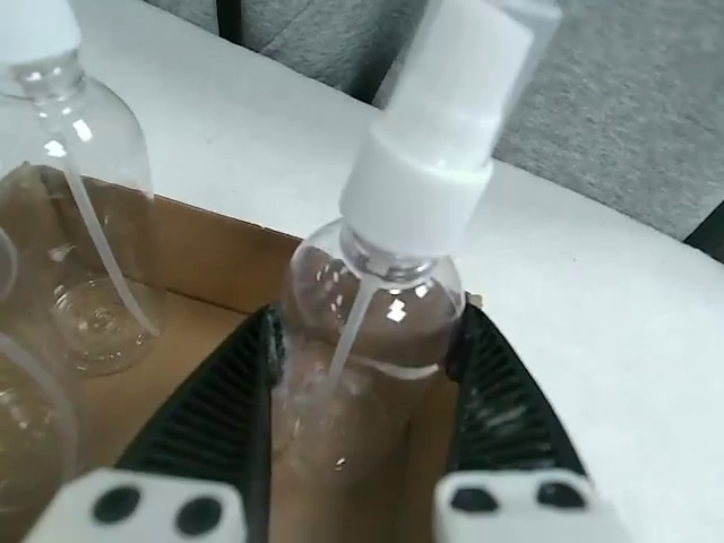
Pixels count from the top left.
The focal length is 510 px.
distance between the spot at pixel column 436, row 170 and the spot at pixel column 437, row 50 (mm) ... 18
distance between the spot at pixel column 236, row 432 and the spot at pixel column 428, row 131 (mm) ... 62
distance between the spot at pixel column 345, row 433 and the spot at pixel column 172, row 508 (mm) ... 90
